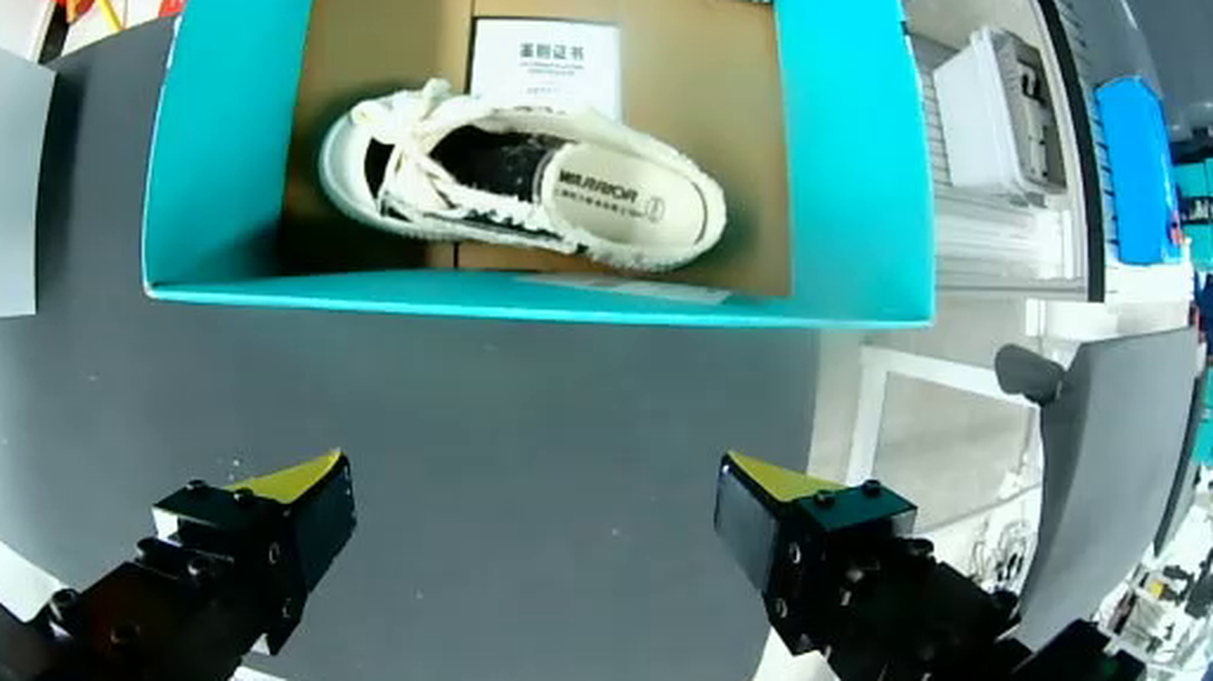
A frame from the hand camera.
Tell me the width of the white shoe in the real world.

Around 7.8 cm.

depth from camera for the white shoe

Around 25.9 cm.

